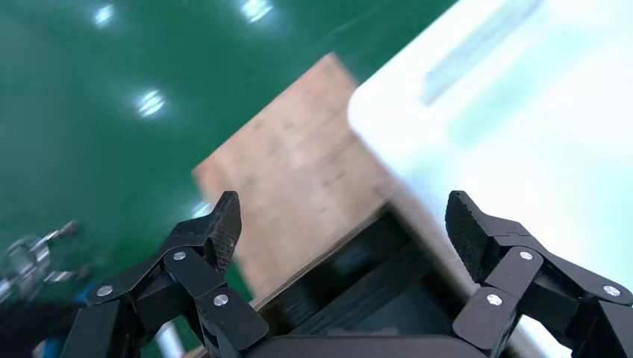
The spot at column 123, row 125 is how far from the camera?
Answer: 555mm
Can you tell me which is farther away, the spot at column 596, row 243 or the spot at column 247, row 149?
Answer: The spot at column 247, row 149
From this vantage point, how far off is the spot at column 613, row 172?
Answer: 375mm
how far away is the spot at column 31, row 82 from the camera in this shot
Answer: 614mm
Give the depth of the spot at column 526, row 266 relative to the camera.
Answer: 100mm
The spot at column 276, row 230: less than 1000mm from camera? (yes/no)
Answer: Yes
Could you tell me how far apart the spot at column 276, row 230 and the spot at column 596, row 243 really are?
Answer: 397mm
